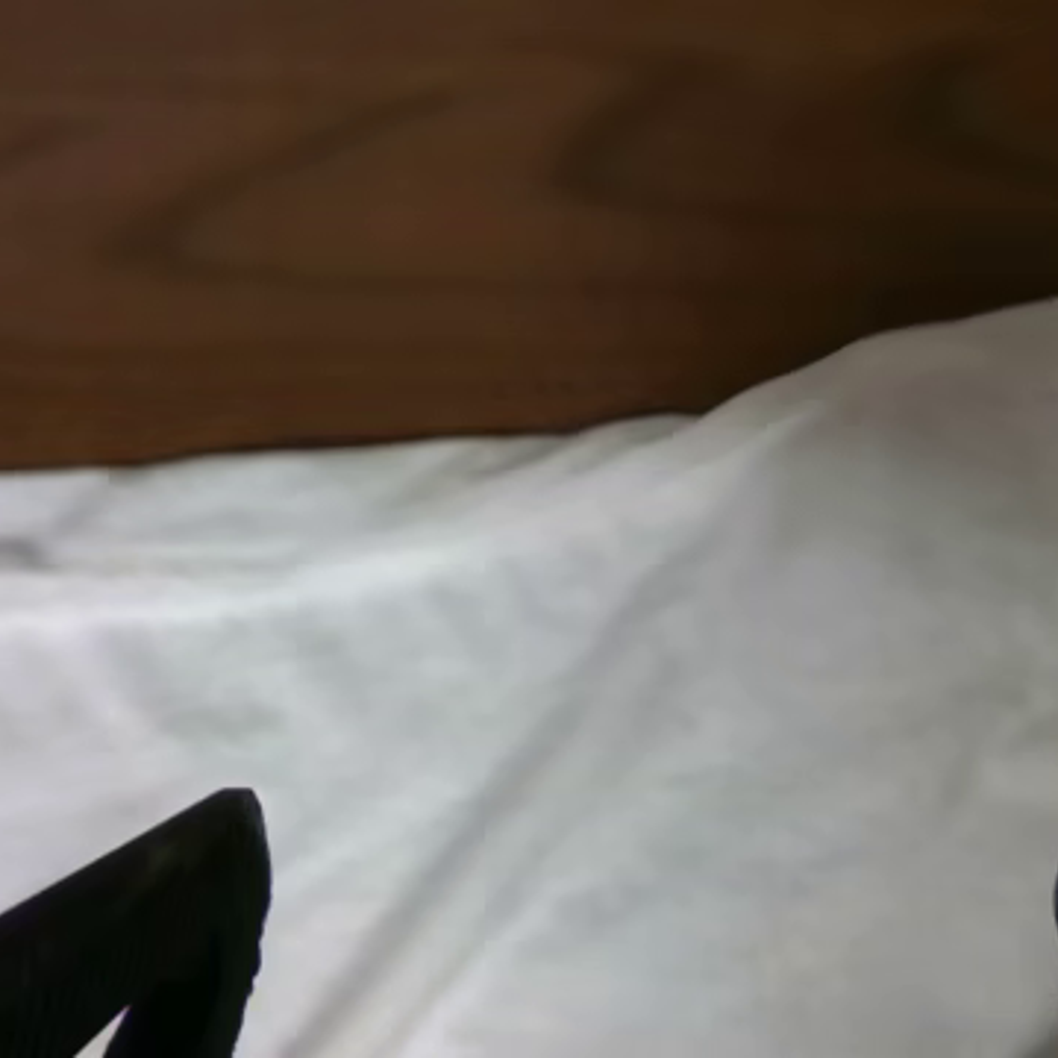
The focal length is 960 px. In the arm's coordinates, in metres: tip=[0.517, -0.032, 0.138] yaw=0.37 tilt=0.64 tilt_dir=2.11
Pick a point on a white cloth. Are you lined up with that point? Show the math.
White cloth: pixel (668, 692)
Where the gripper would land if lowered straight down: (739, 783)
Offset right in the picture ≈ -0.017 m
Offset up in the picture ≈ 0.023 m
Picture right, in the arm's axes = (cos(yaw), sin(yaw)) = (cos(0.37), sin(0.37)) = (0.932, 0.362)
Picture up, in the arm's axes = (-sin(yaw), cos(yaw)) = (-0.362, 0.932)
Move = offset right * picture right + offset up * picture up = -0.017 * (0.932, 0.362) + 0.023 * (-0.362, 0.932) = (-0.024, 0.015) m
Goal = tip + move = (0.517, -0.032) + (-0.024, 0.015) = (0.493, -0.017) m
Length of the move = sqrt((-0.024)^2 + 0.015^2) = 0.028 m
Lined up (within 0.02 m)? 0.028 >= 0.02, so no
